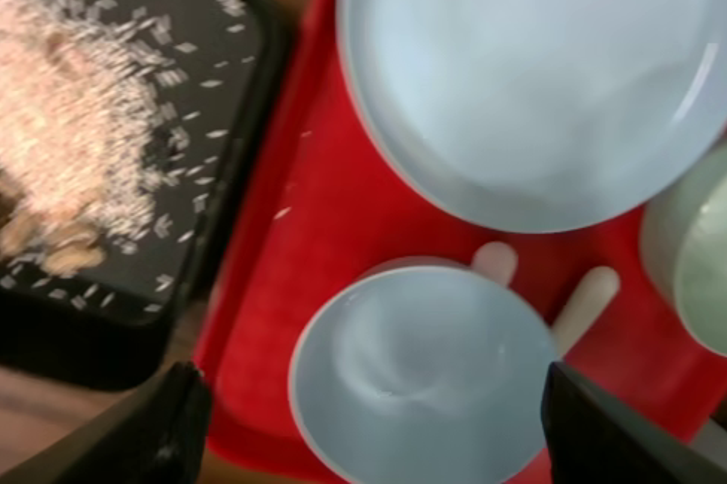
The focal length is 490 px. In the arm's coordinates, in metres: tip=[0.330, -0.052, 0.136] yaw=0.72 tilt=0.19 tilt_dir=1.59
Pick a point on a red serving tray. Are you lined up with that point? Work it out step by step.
Red serving tray: pixel (334, 218)
Where the gripper would land: (338, 195)
Error right in the picture ≈ -0.002 m
Error up in the picture ≈ -0.011 m
Picture right, in the arm's axes = (cos(yaw), sin(yaw)) = (cos(0.72), sin(0.72)) = (0.752, 0.659)
Picture up, in the arm's axes = (-sin(yaw), cos(yaw)) = (-0.659, 0.752)
Move = error right × picture right + error up × picture up = -0.002 × (0.752, 0.659) + (-0.011) × (-0.659, 0.752) = (0.006, -0.010) m
Target = tip + move = (0.330, -0.052) + (0.006, -0.010) = (0.336, -0.062) m
Distance to move = √(0.006² + (-0.010)²) = 0.012 m
Lined up (within 0.02 m)? 0.012 < 0.02, so yes
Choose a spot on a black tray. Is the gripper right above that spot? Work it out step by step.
Black tray: pixel (88, 341)
Where the gripper would land: (338, 195)
Error right in the picture ≈ -0.122 m
Error up in the picture ≈ -0.067 m
Picture right, in the arm's axes = (cos(yaw), sin(yaw)) = (cos(0.72), sin(0.72)) = (0.752, 0.659)
Picture up, in the arm's axes = (-sin(yaw), cos(yaw)) = (-0.659, 0.752)
Move = error right × picture right + error up × picture up = -0.122 × (0.752, 0.659) + (-0.067) × (-0.659, 0.752) = (-0.048, -0.131) m
Target = tip + move = (0.330, -0.052) + (-0.048, -0.131) = (0.282, -0.183) m
Distance to move = √((-0.048)² + (-0.131)²) = 0.140 m
Lined up (within 0.02 m)? 0.140 ≥ 0.02, so no
